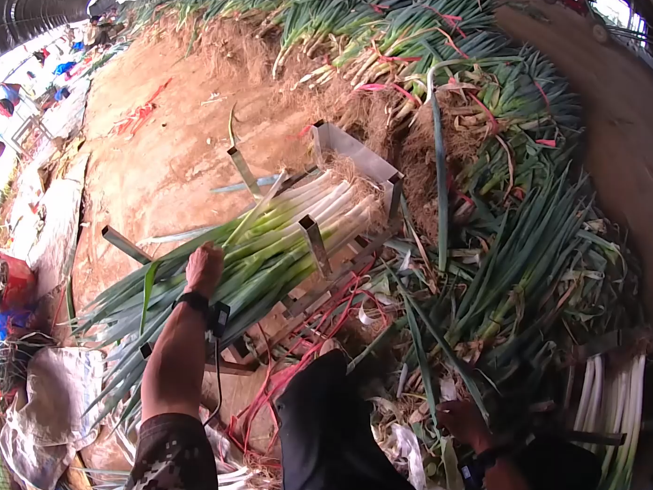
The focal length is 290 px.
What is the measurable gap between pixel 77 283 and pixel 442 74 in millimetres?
1901

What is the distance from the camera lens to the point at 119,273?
3.404 ft

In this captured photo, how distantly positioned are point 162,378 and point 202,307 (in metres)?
0.17

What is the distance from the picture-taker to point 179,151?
1.32 metres

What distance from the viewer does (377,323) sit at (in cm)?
83.0

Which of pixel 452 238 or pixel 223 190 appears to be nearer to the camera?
pixel 452 238

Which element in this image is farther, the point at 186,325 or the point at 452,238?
the point at 452,238

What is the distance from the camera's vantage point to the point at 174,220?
3.675 ft

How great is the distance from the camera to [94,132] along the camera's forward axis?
171.9 cm

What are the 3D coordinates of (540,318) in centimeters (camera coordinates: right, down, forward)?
(66.9, 22.4, 68.4)

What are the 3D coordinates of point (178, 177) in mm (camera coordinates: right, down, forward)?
(-708, -331, 1229)

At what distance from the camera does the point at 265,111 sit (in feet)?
4.42

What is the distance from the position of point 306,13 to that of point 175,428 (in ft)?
6.00

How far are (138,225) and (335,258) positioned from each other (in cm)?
96.0

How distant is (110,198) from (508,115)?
6.322 ft

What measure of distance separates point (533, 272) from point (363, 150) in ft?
2.10

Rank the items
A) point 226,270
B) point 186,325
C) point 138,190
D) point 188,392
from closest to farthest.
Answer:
point 188,392, point 186,325, point 226,270, point 138,190

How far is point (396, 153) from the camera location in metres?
0.96

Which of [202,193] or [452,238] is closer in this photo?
[452,238]

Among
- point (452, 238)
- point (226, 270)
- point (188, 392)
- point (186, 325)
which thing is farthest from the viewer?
point (452, 238)

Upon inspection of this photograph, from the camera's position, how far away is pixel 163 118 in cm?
150.4

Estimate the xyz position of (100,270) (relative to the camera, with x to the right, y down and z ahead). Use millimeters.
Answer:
(-1065, 127, 1053)

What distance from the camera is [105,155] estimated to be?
4.889ft
